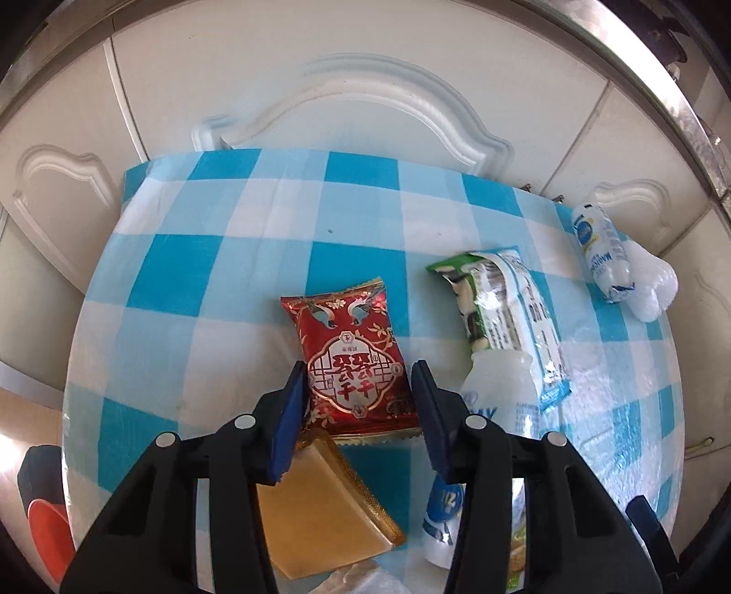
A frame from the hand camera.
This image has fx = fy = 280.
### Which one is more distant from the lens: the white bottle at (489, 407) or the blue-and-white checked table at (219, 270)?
The blue-and-white checked table

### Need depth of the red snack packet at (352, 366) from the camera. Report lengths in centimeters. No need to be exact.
11 centimeters

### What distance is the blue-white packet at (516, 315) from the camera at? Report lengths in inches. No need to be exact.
5 inches

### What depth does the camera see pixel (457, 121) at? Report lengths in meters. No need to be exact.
0.19 meters

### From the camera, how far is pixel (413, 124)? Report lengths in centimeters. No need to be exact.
19 centimeters

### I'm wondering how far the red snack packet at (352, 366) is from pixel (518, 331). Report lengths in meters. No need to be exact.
0.09 meters

